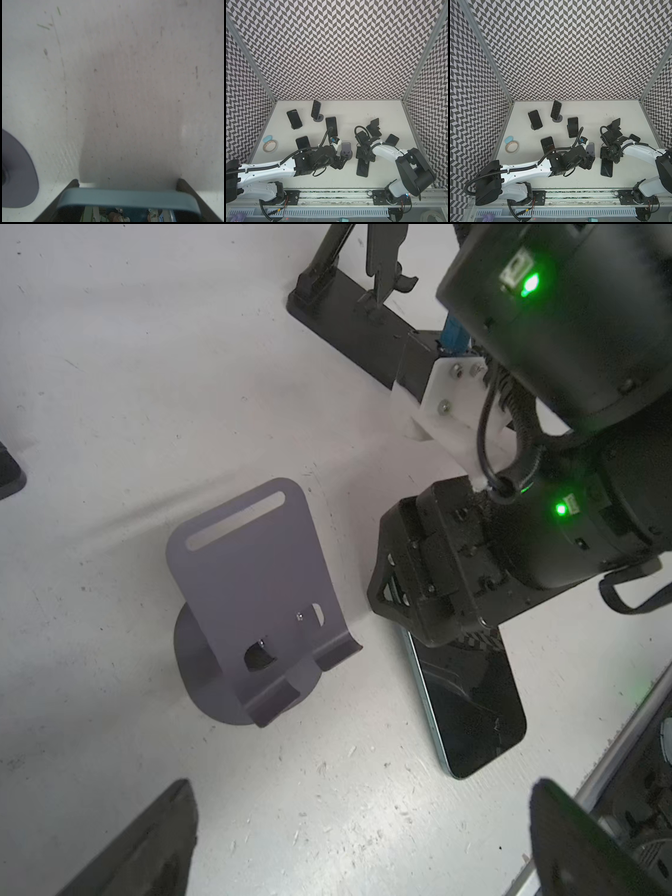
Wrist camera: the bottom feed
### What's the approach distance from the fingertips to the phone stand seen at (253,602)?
I'd say 7.9 cm.

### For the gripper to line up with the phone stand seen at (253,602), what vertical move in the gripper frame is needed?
Approximately 0.4 cm up.

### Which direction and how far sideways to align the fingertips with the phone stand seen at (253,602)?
3.9 cm left.

